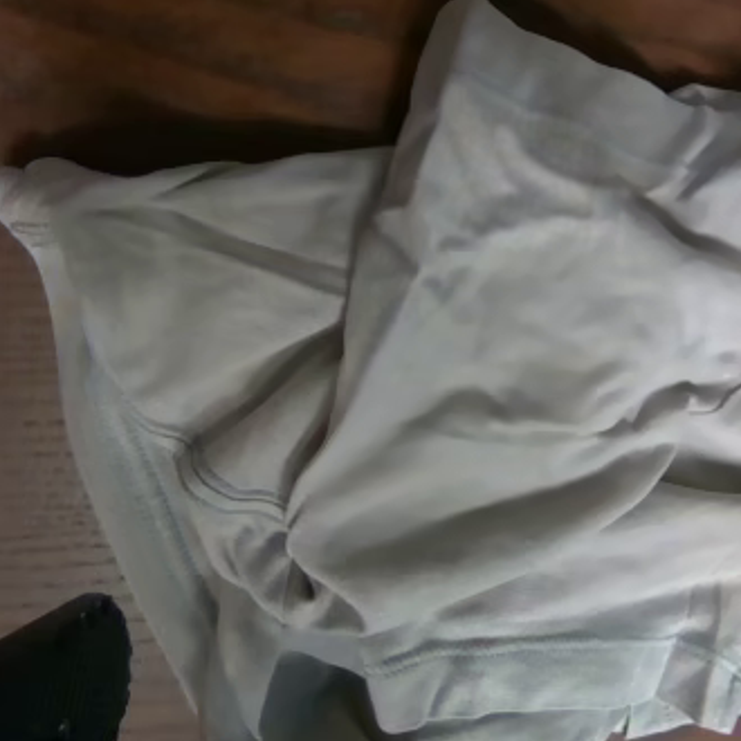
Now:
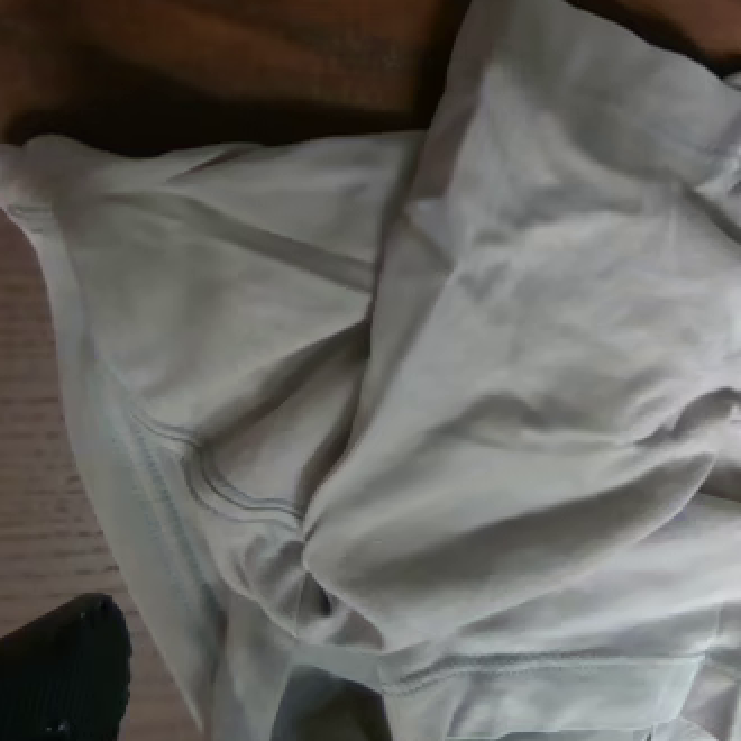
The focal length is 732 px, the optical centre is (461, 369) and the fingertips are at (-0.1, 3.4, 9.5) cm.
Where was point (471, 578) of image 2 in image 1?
[446, 563]
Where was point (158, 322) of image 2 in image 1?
[149, 326]
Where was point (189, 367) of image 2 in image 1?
[178, 368]
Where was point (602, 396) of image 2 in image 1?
[564, 389]
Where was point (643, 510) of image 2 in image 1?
[608, 498]
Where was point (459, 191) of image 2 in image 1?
[422, 201]
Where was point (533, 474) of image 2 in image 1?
[501, 465]
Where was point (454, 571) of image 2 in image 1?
[429, 556]
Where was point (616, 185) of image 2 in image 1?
[568, 192]
